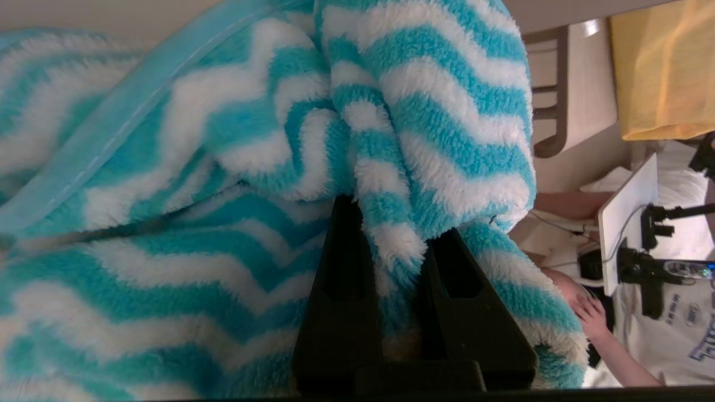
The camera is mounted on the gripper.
lens-to-spot at pixel 621,363 distance (inches) = 42
